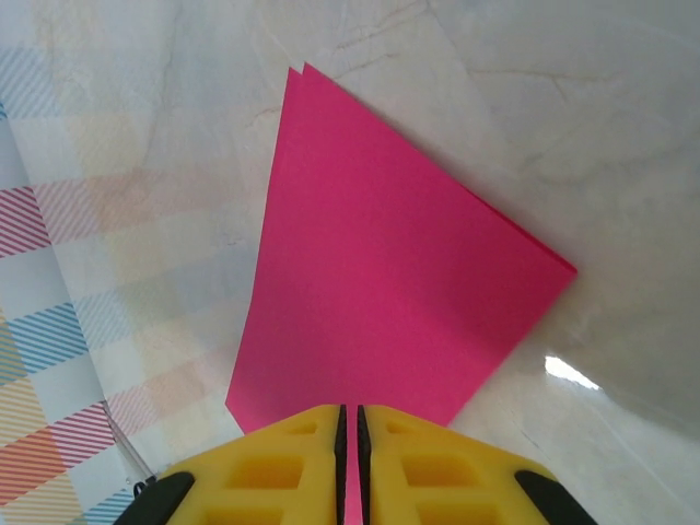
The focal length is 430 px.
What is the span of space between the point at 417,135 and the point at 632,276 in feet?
0.18

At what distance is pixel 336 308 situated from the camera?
0.15m

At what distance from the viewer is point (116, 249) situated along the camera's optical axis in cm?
33.6

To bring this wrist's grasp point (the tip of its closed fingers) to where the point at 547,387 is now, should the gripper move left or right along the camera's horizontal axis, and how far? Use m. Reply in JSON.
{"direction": "right", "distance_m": 0.045}

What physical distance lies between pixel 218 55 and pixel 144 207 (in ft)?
0.45

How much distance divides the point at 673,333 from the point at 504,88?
0.181 feet

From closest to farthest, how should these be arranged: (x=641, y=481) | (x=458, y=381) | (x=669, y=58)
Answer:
(x=669, y=58) → (x=641, y=481) → (x=458, y=381)

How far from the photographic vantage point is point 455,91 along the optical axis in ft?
0.30

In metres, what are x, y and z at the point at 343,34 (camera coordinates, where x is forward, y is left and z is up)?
(0.109, 0.000, 0.059)

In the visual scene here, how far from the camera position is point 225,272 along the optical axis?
0.20m

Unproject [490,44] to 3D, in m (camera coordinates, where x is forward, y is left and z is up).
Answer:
(0.084, -0.029, 0.043)

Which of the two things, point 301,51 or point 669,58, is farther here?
point 301,51

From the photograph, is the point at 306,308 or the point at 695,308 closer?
the point at 695,308

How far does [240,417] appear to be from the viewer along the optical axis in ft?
0.82

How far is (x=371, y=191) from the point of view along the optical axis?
11.9cm

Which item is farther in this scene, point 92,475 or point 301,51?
point 92,475

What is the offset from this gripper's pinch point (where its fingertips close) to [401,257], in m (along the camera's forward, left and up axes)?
(0.025, -0.014, 0.037)

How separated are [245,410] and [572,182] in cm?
21.0

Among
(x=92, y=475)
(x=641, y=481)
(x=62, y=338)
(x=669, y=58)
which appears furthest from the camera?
(x=92, y=475)

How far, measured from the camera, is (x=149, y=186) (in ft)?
0.80

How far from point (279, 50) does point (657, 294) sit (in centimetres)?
11.6

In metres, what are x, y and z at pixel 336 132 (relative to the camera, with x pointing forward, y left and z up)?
(0.122, 0.002, 0.037)

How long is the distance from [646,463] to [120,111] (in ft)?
0.90

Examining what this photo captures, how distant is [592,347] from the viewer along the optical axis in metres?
0.09

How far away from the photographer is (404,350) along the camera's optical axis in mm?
129

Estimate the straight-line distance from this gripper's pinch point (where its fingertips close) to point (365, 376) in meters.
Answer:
0.06

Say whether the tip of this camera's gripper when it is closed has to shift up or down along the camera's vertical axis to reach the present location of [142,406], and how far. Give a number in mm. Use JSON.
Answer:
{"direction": "down", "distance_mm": 117}
